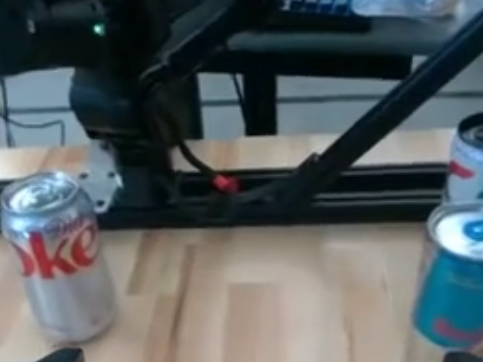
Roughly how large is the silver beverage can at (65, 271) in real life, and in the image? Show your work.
Real size ≈ 12.9 cm
Edges: (33, 174), (88, 338)
Apparent size = √((88 − 33)² + (338 − 174)²) = 173 px
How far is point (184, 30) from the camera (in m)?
0.48
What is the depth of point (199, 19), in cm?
47.9
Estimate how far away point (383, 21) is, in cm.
77.5
